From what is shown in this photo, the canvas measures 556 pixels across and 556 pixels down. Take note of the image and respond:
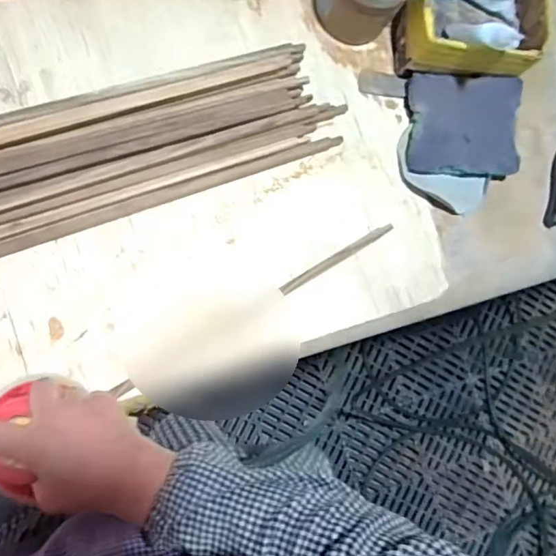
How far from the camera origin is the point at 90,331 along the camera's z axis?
18.68 inches

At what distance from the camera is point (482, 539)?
1.26 meters

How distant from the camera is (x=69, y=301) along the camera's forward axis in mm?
472

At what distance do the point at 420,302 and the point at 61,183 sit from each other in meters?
0.38

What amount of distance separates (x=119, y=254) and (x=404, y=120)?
338mm

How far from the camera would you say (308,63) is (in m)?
0.58

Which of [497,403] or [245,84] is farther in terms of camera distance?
[497,403]

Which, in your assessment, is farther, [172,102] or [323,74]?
[323,74]

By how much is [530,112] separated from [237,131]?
1.146 feet

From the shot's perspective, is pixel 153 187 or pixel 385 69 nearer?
pixel 153 187

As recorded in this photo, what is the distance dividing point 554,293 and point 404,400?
482 mm

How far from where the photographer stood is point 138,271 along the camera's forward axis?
1.610 ft

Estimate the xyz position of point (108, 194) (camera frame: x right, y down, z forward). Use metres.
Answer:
(-0.164, -0.080, 0.490)

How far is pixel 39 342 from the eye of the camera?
45.9 centimetres

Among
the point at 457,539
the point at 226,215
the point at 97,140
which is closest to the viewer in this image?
the point at 97,140

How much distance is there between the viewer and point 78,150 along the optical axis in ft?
1.57

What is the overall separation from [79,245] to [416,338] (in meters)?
1.00

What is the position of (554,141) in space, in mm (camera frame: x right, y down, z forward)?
(306, -149, 643)

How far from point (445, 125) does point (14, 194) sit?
44.7 centimetres

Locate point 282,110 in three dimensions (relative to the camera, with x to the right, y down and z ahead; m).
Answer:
(0.002, -0.167, 0.549)

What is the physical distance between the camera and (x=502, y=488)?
1.29 meters

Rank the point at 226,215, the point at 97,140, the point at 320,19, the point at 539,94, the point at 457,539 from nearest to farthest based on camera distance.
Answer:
the point at 97,140, the point at 226,215, the point at 320,19, the point at 539,94, the point at 457,539

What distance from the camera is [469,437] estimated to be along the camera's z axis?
1308 millimetres
